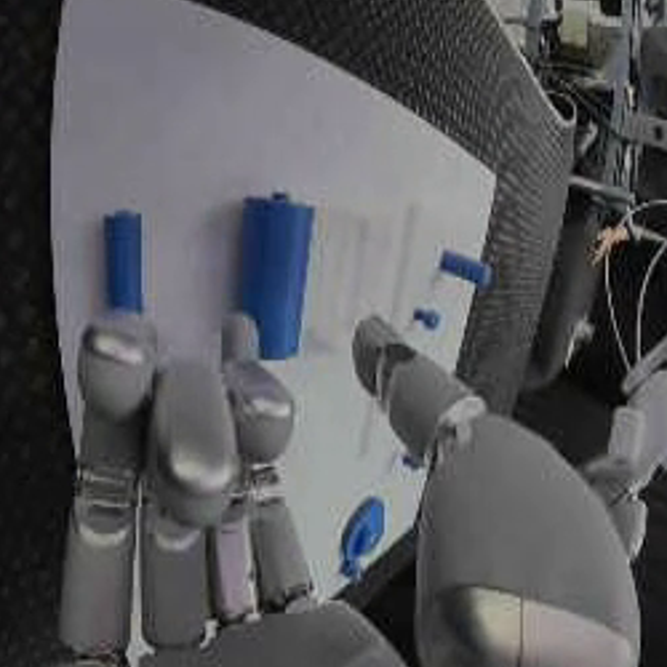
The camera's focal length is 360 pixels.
(1) please estimate depth for point (465, 201)
Solution: Approx. 0.32 metres.
(2) please estimate depth for point (433, 172)
Solution: Approx. 0.27 metres.
(3) please estimate depth for point (580, 249)
Solution: Approx. 1.21 metres.
(4) please estimate depth for point (156, 92)
Solution: Approx. 0.12 metres.
(5) please estimate depth for point (476, 377)
Solution: Approx. 0.48 metres.
